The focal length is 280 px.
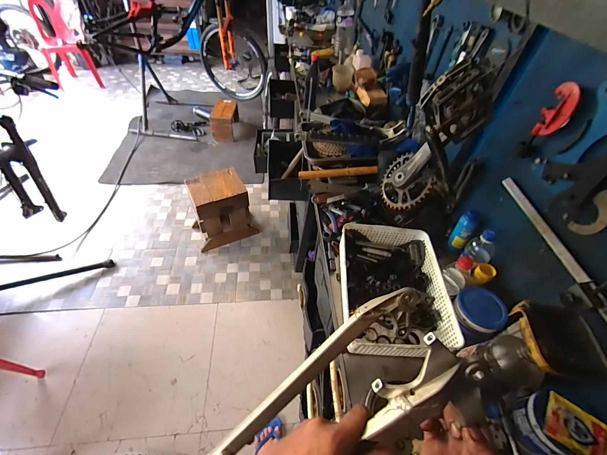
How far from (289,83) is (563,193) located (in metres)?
1.65

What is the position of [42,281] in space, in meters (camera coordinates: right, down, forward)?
(-1.444, 0.297, 1.569)

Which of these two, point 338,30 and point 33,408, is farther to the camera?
point 338,30

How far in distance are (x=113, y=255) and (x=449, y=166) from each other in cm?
190.3

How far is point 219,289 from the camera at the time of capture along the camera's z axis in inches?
65.20

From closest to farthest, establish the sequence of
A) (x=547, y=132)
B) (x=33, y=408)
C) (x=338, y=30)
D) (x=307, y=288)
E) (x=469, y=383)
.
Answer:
(x=469, y=383), (x=547, y=132), (x=307, y=288), (x=33, y=408), (x=338, y=30)

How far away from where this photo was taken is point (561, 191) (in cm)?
54.3

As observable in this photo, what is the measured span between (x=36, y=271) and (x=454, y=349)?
216.5cm

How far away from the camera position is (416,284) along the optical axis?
0.76 meters

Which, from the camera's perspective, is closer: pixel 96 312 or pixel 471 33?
pixel 471 33

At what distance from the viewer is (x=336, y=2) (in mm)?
2292

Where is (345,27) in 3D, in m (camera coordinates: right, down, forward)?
(0.257, -1.230, 1.744)

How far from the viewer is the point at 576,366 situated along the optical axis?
373 millimetres

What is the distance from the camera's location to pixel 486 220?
2.510 ft

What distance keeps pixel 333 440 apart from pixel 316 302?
0.72 m

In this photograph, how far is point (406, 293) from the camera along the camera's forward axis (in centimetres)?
44.3

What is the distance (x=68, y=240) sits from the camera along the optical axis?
1796 millimetres

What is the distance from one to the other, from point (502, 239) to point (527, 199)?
13.6 centimetres

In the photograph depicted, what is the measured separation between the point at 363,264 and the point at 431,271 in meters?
0.17

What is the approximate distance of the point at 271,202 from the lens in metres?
2.14

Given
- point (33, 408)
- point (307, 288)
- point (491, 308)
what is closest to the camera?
point (491, 308)

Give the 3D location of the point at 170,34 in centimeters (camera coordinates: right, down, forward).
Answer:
(-106.9, -155.1, 227.0)
